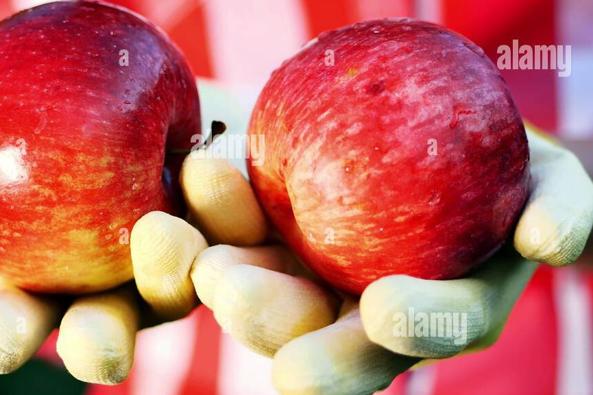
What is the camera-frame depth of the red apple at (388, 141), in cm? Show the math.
Opposite edges: (247, 157), (529, 157)
Actual span parallel to the image plane: about 7.4 cm
Span in pixels = 529 - 247 = 282 px
Focal length: about 1640 px
Distance from the camera = focal length * actual span / span in pixels = 1640 * 7.4 / 282 = 43.0 cm
